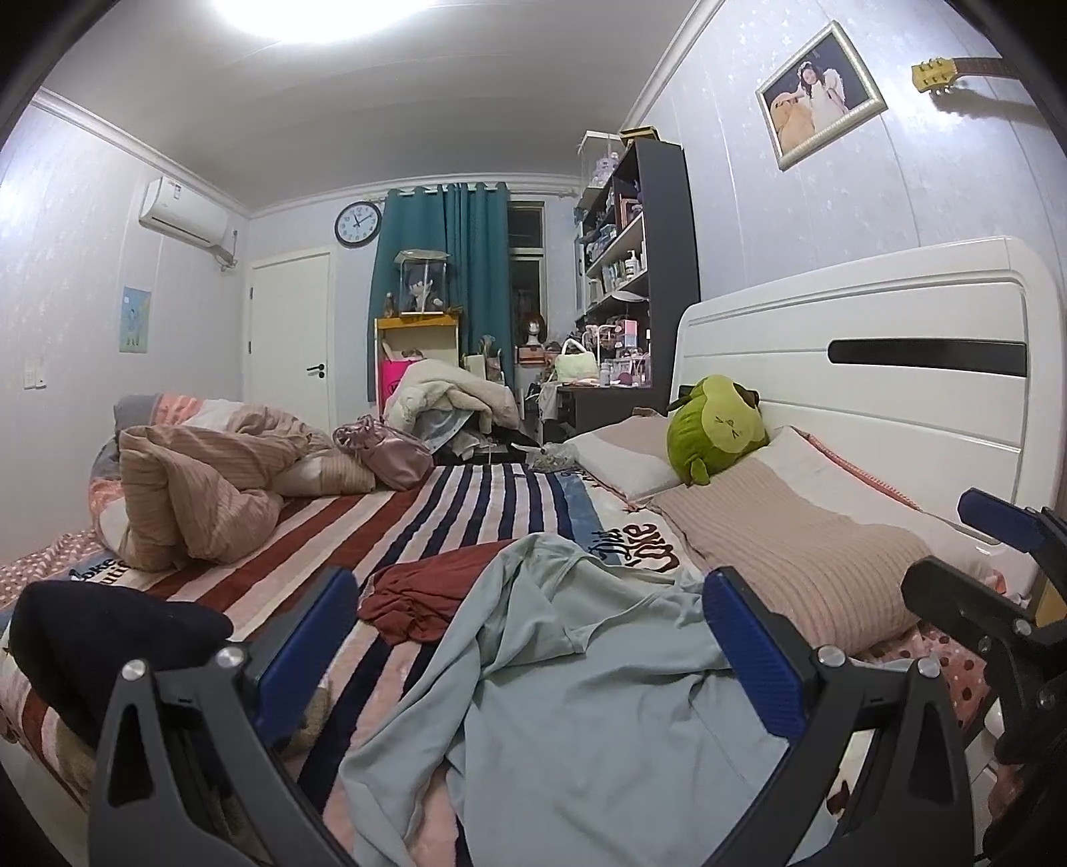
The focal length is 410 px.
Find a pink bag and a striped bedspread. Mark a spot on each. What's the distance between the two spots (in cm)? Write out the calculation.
Pink bag: pixel (387, 451), depth ~ 114.3 cm
Striped bedspread: pixel (427, 507), depth ~ 105.6 cm
Offset in the image plane ~ 20.8 cm
Depth offset = 114.3 - 105.6 = 8.7 cm
Distance = sqrt(offset in the image plane**2 + depth offset**2) = sqrt(20.8**2 + 8.7**2) = 22.5 cm
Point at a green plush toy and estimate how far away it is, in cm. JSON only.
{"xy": [717, 427], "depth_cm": 88.5}
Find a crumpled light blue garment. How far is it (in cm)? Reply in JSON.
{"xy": [567, 707], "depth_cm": 34.3}
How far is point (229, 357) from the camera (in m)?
2.724
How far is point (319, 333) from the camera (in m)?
2.990
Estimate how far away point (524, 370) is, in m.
3.235
